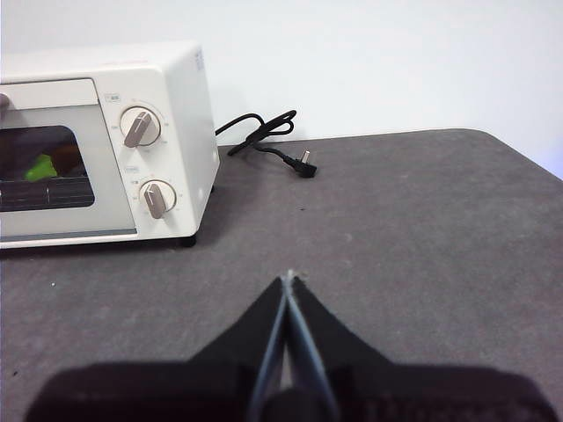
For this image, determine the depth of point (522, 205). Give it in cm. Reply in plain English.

Measured from the camera, point (522, 205) is 50.7 centimeters away.

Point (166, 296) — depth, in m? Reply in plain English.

Seen from the camera, point (166, 296) lies at a depth of 0.388 meters.

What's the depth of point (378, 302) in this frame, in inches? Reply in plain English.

In camera coordinates, point (378, 302) has a depth of 14.4 inches.

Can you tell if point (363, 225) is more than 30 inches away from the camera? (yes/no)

no

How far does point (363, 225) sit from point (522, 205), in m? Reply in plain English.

Measured point to point, point (522, 205) and point (363, 225) are 0.207 meters apart.

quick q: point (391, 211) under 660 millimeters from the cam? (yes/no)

yes

